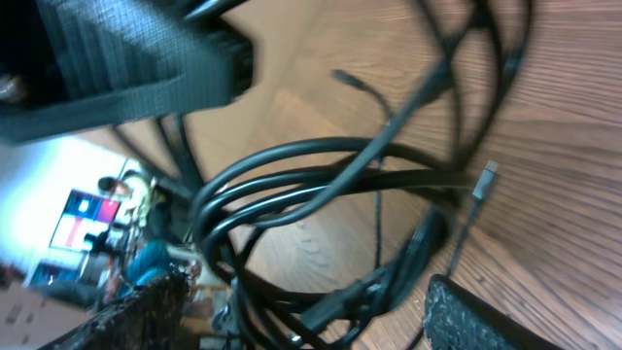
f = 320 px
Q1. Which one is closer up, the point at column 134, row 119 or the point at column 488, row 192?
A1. The nearer one is the point at column 134, row 119.

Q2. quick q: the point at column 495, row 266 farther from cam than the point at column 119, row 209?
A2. no

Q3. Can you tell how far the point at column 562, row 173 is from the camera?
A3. 250 mm.

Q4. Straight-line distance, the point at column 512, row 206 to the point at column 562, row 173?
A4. It comes to 44 mm.

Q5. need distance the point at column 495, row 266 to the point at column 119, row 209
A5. Straight line: 2988 mm.

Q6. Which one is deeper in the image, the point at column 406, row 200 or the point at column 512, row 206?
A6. The point at column 406, row 200 is deeper.

